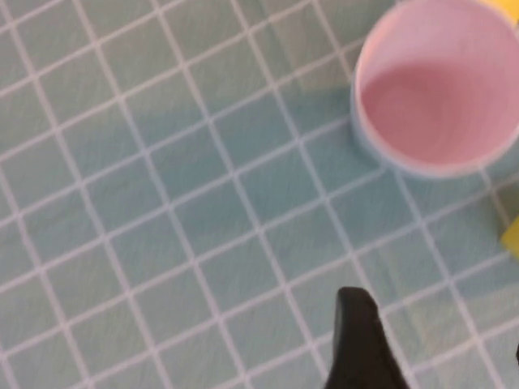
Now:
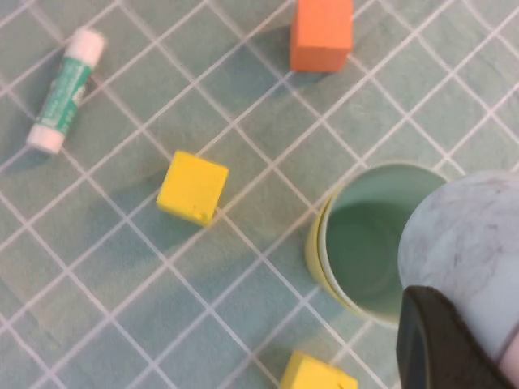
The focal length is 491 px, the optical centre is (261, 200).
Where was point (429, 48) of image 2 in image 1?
out of view
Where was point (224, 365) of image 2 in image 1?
[459, 191]
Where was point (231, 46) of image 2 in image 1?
out of view
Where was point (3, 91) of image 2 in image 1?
out of view
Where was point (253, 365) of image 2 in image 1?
[488, 201]
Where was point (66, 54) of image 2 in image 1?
out of view
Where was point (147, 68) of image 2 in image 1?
out of view
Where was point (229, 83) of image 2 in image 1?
out of view
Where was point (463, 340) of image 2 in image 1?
on the gripper
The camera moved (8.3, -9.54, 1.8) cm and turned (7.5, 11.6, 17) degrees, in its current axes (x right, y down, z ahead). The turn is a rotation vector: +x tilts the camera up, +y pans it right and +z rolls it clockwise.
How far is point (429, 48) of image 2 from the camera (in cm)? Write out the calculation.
Match in image 1: out of view, so can't triangulate
Estimated depth ≈ 36.9 cm
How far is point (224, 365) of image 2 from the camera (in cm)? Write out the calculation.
Match in image 1: (459, 191)
Lens distortion: small
Corrected for the turn = (459, 191) rotated by (-7.5, -11.6, -17) degrees = (351, 213)
Parallax in y = 213 − 365 = -152 px
Pixels from centre = 213 − 200 = 13 px
Depth = (focal length × move down − pixels from centre × move ahead) ÷ parallax = (491 × (-9.54) − 13 × 1.8) ÷ (-152) = (-4684.14 − 23.4) ÷ (-152) = -4707.54 ÷ (-152) = 31.0 cm
